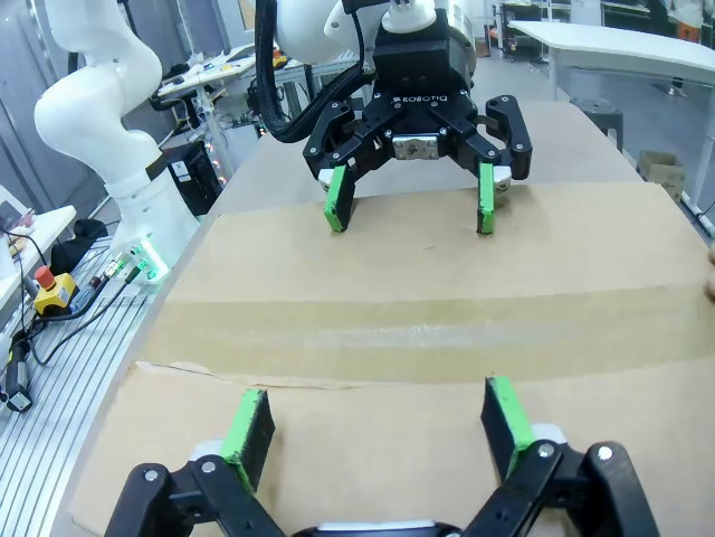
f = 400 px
Can you tell how far the surface at (194, 152) is from the camera? A rough figure will do.
=> 1924 mm.
Can you measure the surface at (276, 168) to the surface at (245, 512)? A rough figure will do.
=> 570 mm.
How far is the surface at (447, 257) from me, looking through this camera? A rough figure will do.
=> 219 mm.
What's the depth of the surface at (199, 496) in this frame? A rough figure will do.
=> 91 mm.
